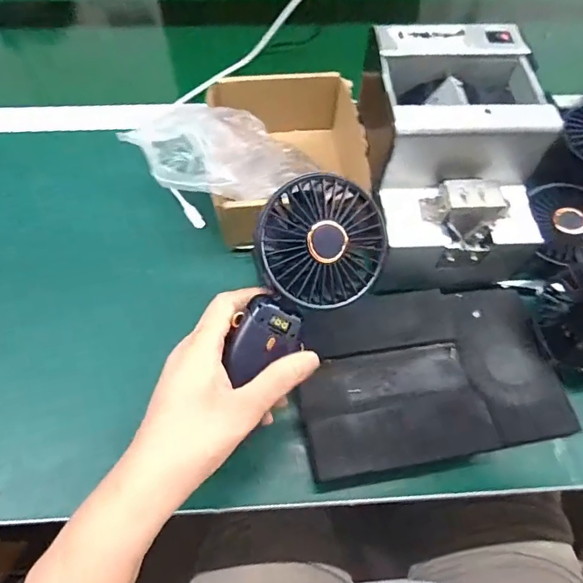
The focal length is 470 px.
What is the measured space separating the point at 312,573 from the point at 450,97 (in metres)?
0.480

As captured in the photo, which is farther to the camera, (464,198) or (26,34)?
(26,34)

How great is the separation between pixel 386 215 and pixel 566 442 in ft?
0.753

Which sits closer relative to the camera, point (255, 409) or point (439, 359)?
point (255, 409)

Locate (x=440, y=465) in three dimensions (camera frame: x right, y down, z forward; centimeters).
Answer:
(11.5, 13.5, 36.4)

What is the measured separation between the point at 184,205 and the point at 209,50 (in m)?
0.556

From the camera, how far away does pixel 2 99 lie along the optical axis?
1107 millimetres

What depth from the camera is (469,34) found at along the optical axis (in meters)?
0.379

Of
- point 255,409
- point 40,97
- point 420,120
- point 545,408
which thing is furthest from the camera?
point 40,97

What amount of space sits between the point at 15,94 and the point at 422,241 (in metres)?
1.155

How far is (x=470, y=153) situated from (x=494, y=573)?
0.432 m

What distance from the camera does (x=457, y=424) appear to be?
0.355 m

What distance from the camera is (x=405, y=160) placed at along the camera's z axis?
36.5cm

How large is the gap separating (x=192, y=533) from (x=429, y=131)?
46.8 cm

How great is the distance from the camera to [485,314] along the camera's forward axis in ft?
1.371

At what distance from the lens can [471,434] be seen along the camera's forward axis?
0.352 metres

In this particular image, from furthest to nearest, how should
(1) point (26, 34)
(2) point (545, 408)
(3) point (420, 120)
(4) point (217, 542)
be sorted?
(1) point (26, 34) > (4) point (217, 542) > (2) point (545, 408) > (3) point (420, 120)

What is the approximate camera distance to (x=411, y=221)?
1.246 ft

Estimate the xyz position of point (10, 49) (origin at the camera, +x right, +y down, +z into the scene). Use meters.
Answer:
(-0.642, -0.554, 1.043)

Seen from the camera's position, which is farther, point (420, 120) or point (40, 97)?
point (40, 97)

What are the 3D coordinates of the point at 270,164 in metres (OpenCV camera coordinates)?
(-0.020, -0.117, 0.427)

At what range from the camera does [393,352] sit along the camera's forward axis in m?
0.387

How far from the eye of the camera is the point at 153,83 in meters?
1.126
